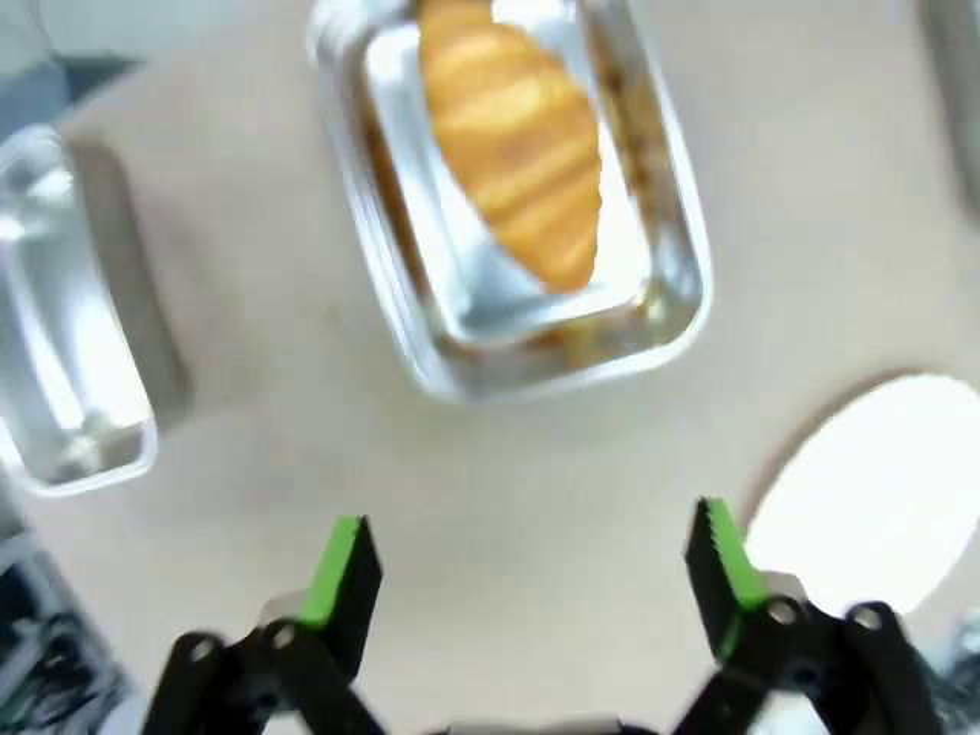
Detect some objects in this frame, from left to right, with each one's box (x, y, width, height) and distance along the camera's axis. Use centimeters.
- silver metal tray: [0, 129, 159, 366], 28.5 cm
- silver metal tray: [311, 0, 401, 403], 26.7 cm
- croissant: [418, 0, 184, 292], 20.1 cm
- white round plate: [747, 375, 233, 241], 29.7 cm

